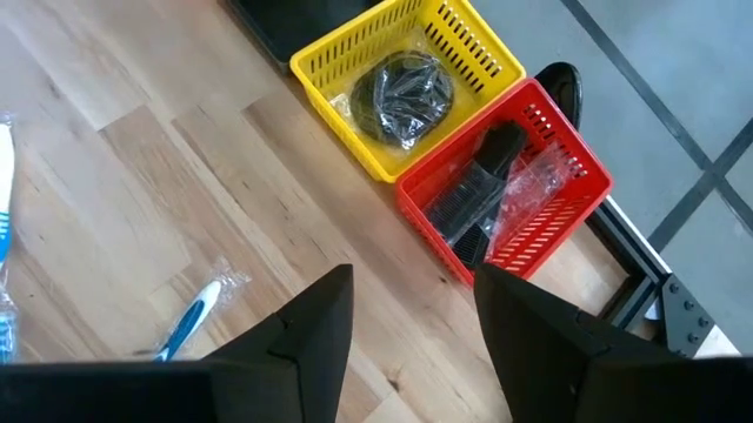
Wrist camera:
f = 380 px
Measured from the fingertips, the red bin located at 507,193 is twenty-three centimetres away.
The yellow bin located at 394,81 lies ahead of the gripper tips, along the gripper axis, by twenty-four centimetres.
The sideways and vertical offset from the gripper's axis to the yellow bin located at 394,81 is zero centimetres left and five centimetres up.
